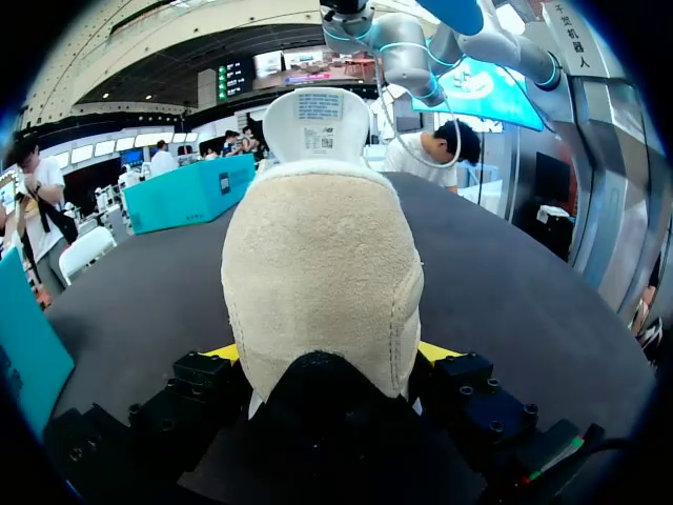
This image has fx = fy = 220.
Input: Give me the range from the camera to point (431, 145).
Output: roughly 95.4 centimeters
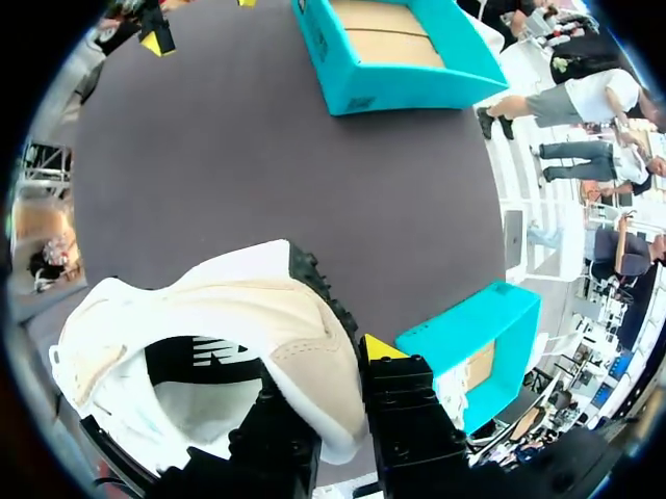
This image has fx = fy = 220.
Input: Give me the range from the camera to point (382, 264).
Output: roughly 36.5 centimeters
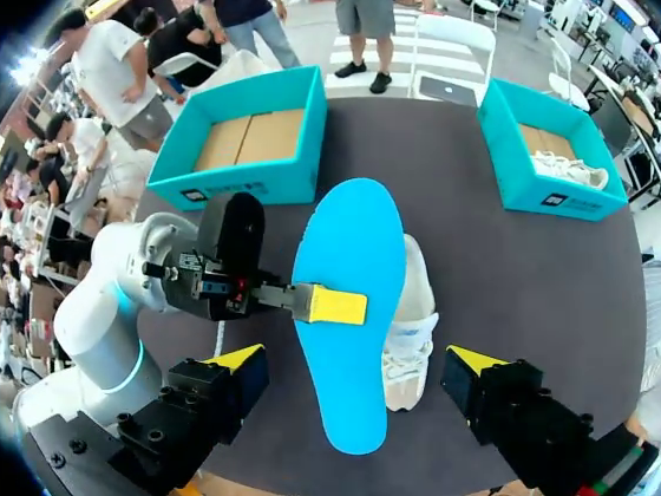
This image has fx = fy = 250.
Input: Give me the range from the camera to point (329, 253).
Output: roughly 19.4 centimeters
